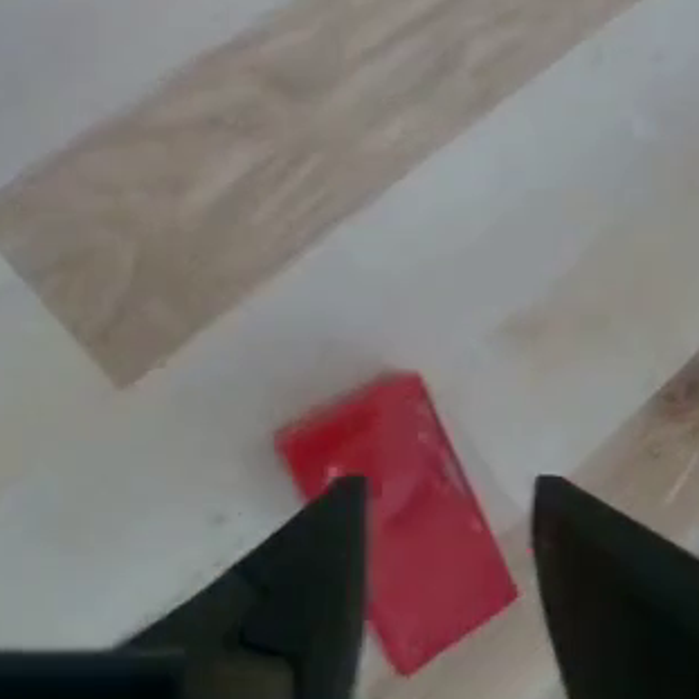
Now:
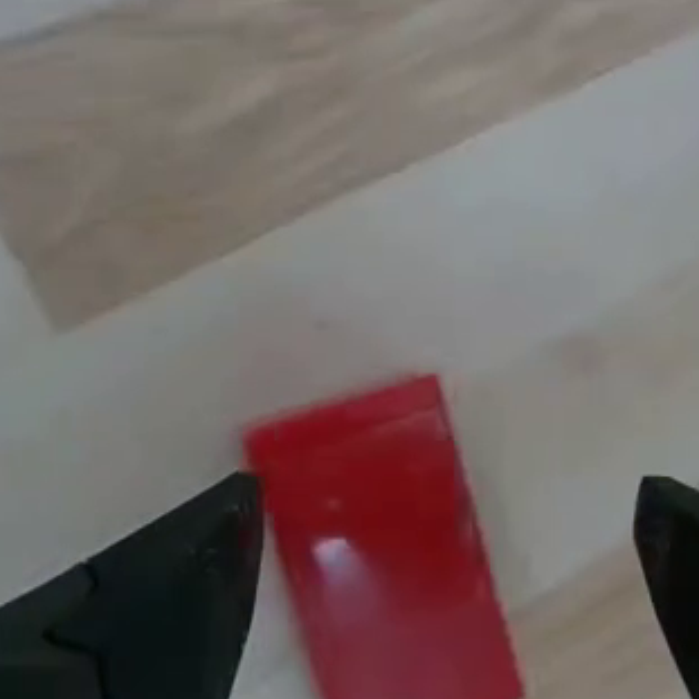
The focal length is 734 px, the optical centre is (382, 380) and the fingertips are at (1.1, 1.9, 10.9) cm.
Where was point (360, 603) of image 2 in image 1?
[388, 552]
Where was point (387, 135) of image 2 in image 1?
[347, 181]
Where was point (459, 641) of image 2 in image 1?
[464, 566]
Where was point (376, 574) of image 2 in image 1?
[396, 529]
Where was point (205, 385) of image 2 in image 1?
[237, 409]
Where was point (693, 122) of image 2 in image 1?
[588, 121]
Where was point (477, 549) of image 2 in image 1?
[468, 495]
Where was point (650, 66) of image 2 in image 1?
[548, 80]
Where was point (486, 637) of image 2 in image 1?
[482, 558]
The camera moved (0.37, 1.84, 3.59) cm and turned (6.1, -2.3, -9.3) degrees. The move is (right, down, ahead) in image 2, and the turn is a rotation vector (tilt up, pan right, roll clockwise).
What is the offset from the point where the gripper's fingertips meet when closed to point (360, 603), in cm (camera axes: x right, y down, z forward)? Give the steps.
Match in image 1: (388, 552)
Lens distortion: small
With the camera's turn undone = (388, 552) rotated by (-6.1, 2.3, 9.3) degrees = (383, 638)
Disparity in y = 638 - 603 = 35 px
Pixels from centre = 638 - 380 = 258 px
Depth = (focal length · move down - pixels from centre · move ahead) / disparity = (734 · 1.84 - 258 · 3.59) / 35 = (1350.56 - 926.22) / 35 = 424.34 / 35 = 12.1 cm
Right of the camera = (x - centre x) · depth / focal length = (360 - 382) · 12.1 / 734 = -0.4 cm
Down from the camera = (y - centre y) · depth / focal length = (603 - 380) · 12.1 / 734 = 3.7 cm
From the fingertips = (right, down, depth) - fingertips = (-0.4, 3.7, 12.1) - (1.1, 1.9, 10.9) = (-1.5, 1.8, 1.2) cm
Is that point where the fingertips would close? no
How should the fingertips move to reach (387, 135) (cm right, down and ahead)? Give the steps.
Match in image 1: (347, 181)
Lens distortion: small
With the camera's turn undone = (347, 181) rotated by (-6.1, 2.3, 9.3) degrees = (402, 262)
Disparity in y = 262 - 135 = 127 px
Pixels from centre = 262 - 380 = -118 px
Depth = (focal length · move down - pixels from centre · move ahead) / disparity = (734 · 1.84 - (-118) · 3.59) / 127 = (1350.56 - (-423.62)) / 127 = 1774.18 / 127 = 14.0 cm
Right of the camera = (x - centre x) · depth / focal length = (387 - 382) · 14.0 / 734 = 0.1 cm
Down from the camera = (y - centre y) · depth / focal length = (135 - 380) · 14.0 / 734 = -4.7 cm
From the fingertips = (right, down, depth) - fingertips = (0.1, -4.7, 14.0) - (1.1, 1.9, 10.9) = (-1.0, -6.6, 3.1) cm
Is that point where the fingertips would close? no
